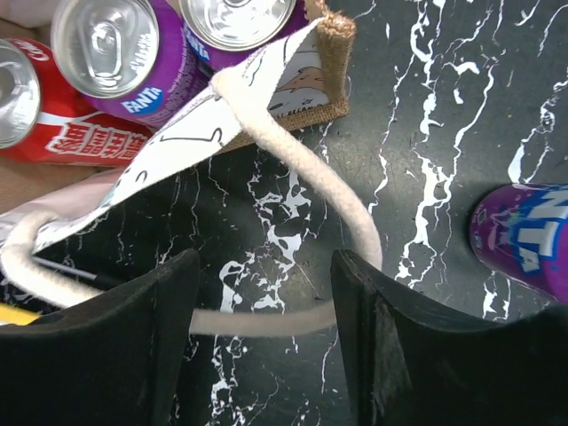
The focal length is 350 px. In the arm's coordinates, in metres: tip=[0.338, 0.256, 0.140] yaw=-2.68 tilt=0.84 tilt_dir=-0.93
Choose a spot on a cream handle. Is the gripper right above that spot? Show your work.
Cream handle: pixel (318, 177)
Where the gripper would land: (301, 228)
Offset right in the image ≈ 0.022 m
Offset up in the image ≈ 0.034 m
Image right, in the arm's axes = (cos(yaw), sin(yaw)) = (cos(-2.68), sin(-2.68)) = (-0.895, -0.445)
Image up, in the arm's axes = (-sin(yaw), cos(yaw)) = (0.445, -0.895)
Move = offset right × image right + offset up × image up = 0.022 × (-0.895, -0.445) + 0.034 × (0.445, -0.895) = (-0.005, -0.040) m
New position = tip + move = (0.338, 0.256) + (-0.005, -0.040) = (0.333, 0.216) m
Length of the move = √((-0.005)² + (-0.040)²) = 0.040 m
Lined up (within 0.02 m)? 0.040 ≥ 0.02, so no
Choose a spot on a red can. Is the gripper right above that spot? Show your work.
Red can: pixel (35, 115)
Where the gripper would land: (301, 228)
Offset right in the image ≈ -0.118 m
Offset up in the image ≈ 0.065 m
Image right, in the arm's axes = (cos(yaw), sin(yaw)) = (cos(-2.68), sin(-2.68)) = (-0.895, -0.445)
Image up, in the arm's axes = (-sin(yaw), cos(yaw)) = (0.445, -0.895)
Move = offset right × image right + offset up × image up = -0.118 × (-0.895, -0.445) + 0.065 × (0.445, -0.895) = (0.135, -0.006) m
New position = tip + move = (0.338, 0.256) + (0.135, -0.006) = (0.473, 0.250) m
Length of the move = √(0.135² + (-0.006)²) = 0.135 m
Lined up (within 0.02 m)? 0.135 ≥ 0.02, so no
